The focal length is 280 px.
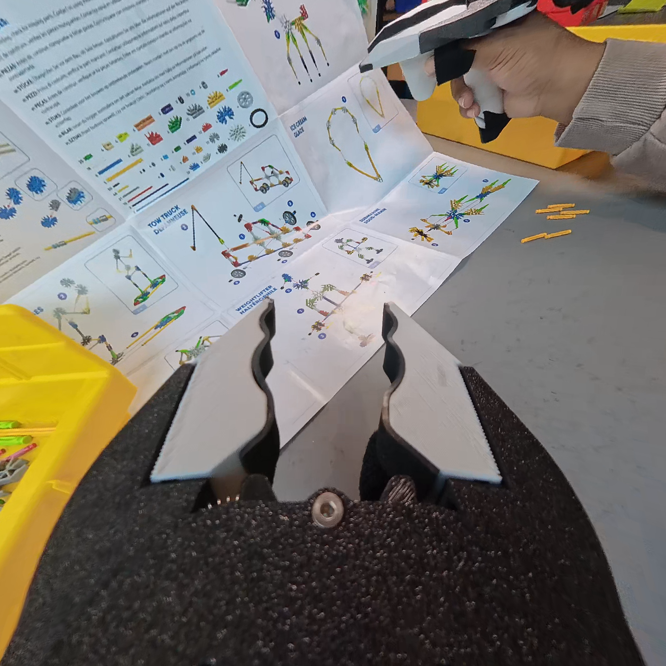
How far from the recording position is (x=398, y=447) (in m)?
0.07

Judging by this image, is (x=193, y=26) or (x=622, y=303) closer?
(x=622, y=303)

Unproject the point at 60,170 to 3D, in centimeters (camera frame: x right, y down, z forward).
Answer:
(-22.2, -13.2, 22.7)

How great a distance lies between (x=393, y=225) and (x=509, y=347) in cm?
18.9

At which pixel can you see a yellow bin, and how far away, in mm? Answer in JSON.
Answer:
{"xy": [54, 378], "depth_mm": 170}

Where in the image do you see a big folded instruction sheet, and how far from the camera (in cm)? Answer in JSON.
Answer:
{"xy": [202, 202], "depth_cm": 29.2}

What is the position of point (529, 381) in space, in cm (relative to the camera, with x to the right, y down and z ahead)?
(13.0, 3.2, 18.5)

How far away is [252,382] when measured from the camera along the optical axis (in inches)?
3.36

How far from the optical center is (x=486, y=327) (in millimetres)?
217

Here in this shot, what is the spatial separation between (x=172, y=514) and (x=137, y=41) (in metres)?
0.34

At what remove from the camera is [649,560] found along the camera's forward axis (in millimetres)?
124

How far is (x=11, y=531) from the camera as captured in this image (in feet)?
0.38

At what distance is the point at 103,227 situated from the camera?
26.3 cm

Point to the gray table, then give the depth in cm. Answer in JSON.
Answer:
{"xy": [540, 360], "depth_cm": 19.3}

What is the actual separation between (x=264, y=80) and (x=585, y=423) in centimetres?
39.6

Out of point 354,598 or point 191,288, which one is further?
point 191,288

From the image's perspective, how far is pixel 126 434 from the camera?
2.74 inches

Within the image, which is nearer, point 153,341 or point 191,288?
point 153,341

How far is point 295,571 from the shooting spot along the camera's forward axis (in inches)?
1.75

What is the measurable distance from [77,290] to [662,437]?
1.466 feet
